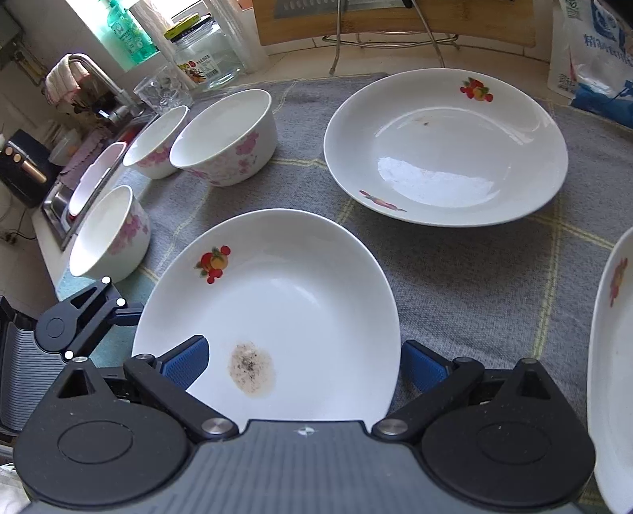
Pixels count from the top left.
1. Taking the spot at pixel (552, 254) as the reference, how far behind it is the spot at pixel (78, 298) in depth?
I'd say 38 mm.
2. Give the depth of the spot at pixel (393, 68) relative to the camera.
Its depth is about 296 mm.
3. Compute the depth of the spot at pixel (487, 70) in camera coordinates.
That's 251 mm.
